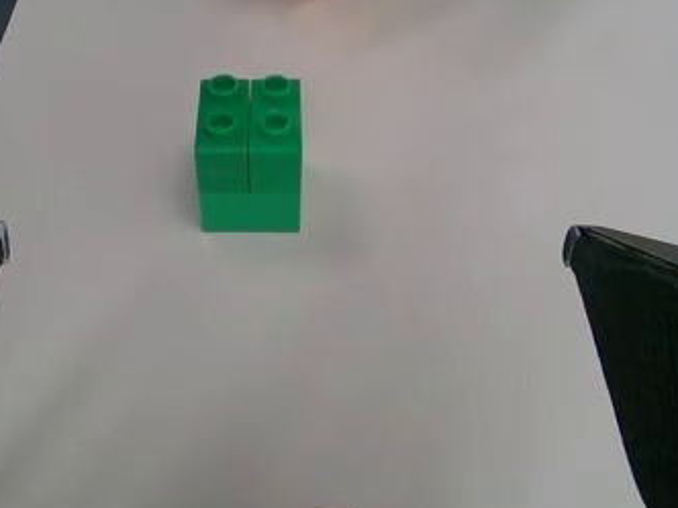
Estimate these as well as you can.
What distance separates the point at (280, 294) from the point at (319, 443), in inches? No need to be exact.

2 in

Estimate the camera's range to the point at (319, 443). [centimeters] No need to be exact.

21 cm

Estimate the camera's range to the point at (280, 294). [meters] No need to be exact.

0.24 m

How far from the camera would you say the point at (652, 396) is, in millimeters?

89 mm

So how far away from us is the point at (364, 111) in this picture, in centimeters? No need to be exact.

28 cm

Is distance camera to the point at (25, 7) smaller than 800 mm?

yes

